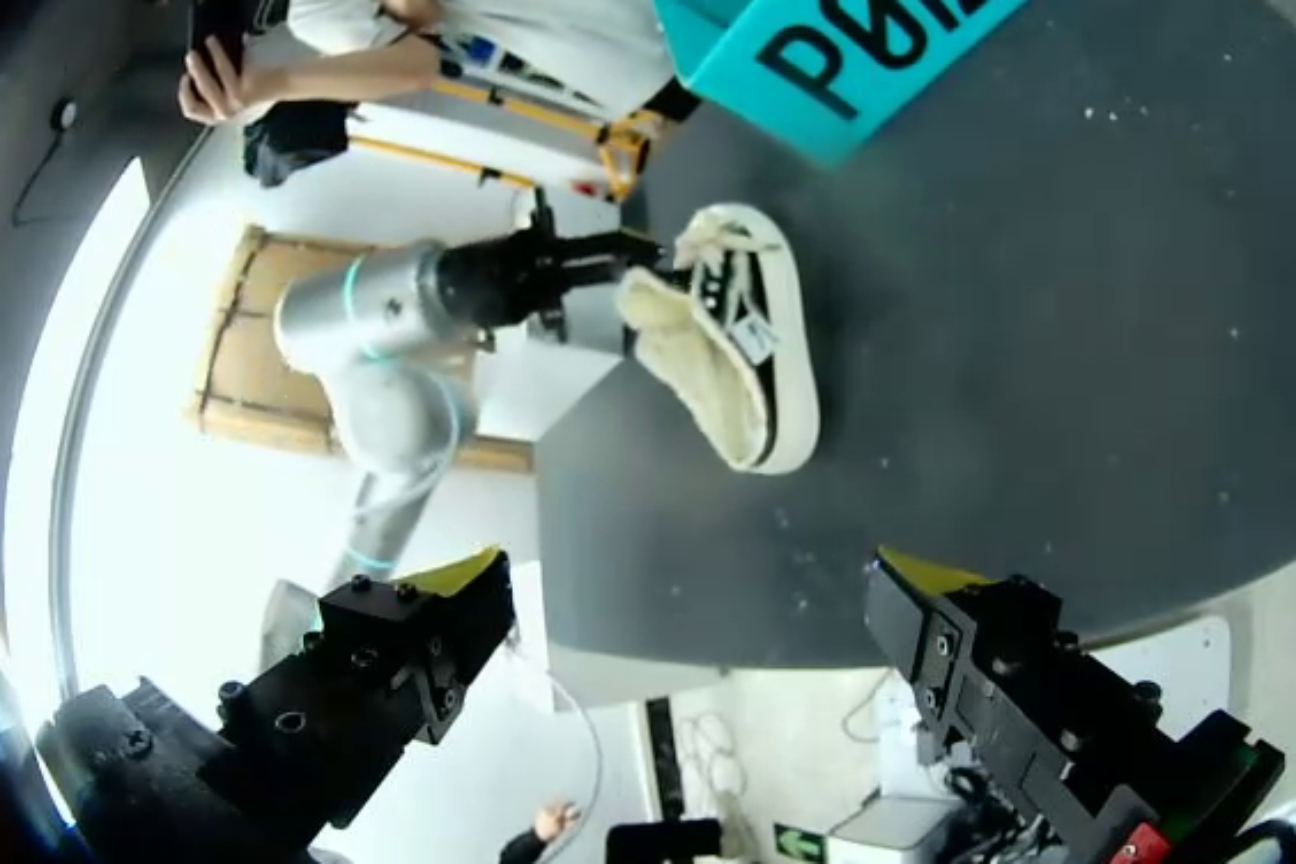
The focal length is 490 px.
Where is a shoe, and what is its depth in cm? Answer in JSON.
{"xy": [720, 325], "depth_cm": 35.0}
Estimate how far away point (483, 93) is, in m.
1.712
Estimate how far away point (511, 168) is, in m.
2.146
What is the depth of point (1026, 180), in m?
0.234
